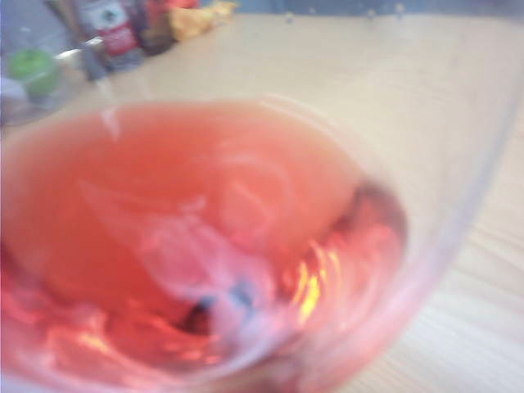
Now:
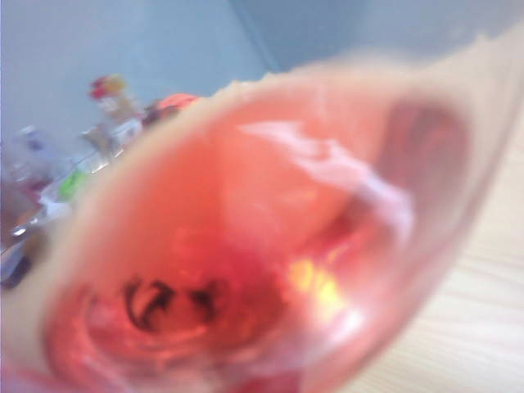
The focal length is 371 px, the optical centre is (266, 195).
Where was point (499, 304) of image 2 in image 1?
[478, 281]
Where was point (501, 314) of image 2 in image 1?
[478, 293]
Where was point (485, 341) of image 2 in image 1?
[455, 317]
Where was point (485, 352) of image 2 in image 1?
[451, 329]
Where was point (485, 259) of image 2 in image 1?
[473, 231]
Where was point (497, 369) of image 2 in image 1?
[462, 350]
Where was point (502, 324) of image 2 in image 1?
[477, 304]
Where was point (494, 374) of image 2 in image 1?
[458, 355]
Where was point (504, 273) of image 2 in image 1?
[491, 250]
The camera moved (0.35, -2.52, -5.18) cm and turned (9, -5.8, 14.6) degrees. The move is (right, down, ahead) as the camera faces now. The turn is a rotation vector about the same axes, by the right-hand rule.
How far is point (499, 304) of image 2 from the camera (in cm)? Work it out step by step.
Match in image 1: (478, 281)
Lens distortion: small
With the camera's turn undone = (478, 281) rotated by (-9, 5.8, -14.6) degrees = (566, 284)
Parallax in x = 566 - 499 = 67 px
Pixels from centre = 566 - 266 = 300 px
Depth = (focal length * move right - pixels from centre * move ahead) / parallax = (371 * 0.35 - 300 * (-5.18)) / 67 = (129.85 - (-1554)) / 67 = 1683.85 / 67 = 25.1 cm
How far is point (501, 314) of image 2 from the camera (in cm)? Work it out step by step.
Match in image 1: (478, 293)
Lens distortion: small
With the camera's turn undone = (478, 293) rotated by (-9, 5.8, -14.6) degrees = (571, 297)
Parallax in x = 571 - 501 = 70 px
Pixels from centre = 571 - 266 = 305 px
Depth = (focal length * move right - pixels from centre * move ahead) / parallax = (371 * 0.35 - 305 * (-5.18)) / 70 = (129.85 - (-1579.9)) / 70 = 1709.75 / 70 = 24.4 cm
